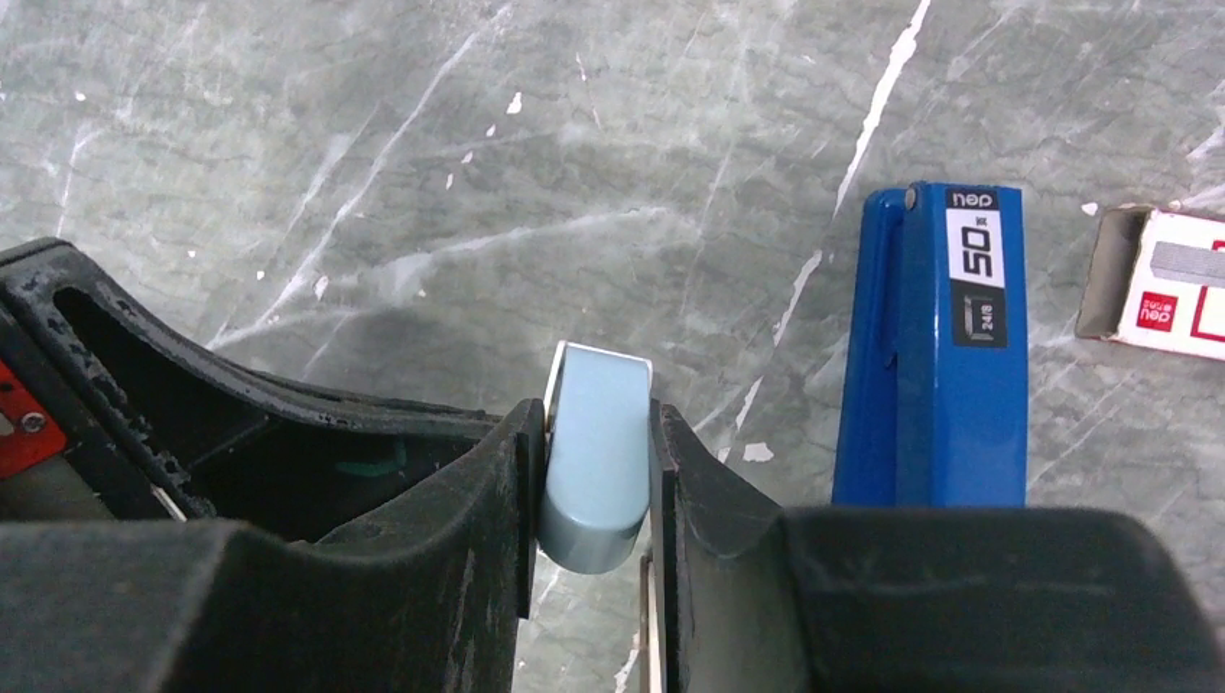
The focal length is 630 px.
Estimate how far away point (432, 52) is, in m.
0.189
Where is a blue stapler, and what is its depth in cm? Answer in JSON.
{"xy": [938, 360], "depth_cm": 14.6}
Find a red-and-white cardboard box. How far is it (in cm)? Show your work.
Position in the image: (1154, 289)
Edges: (1149, 346), (1171, 212)
Span in the image = √((1171 − 1149)² + (346 − 212)²) = 136 px
Real span ≈ 3.7 cm
Depth = focal length × real span ÷ span in the image = 630 × 3.7 ÷ 136 = 17.1 cm
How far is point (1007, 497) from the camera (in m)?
0.142
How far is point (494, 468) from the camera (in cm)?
10.3
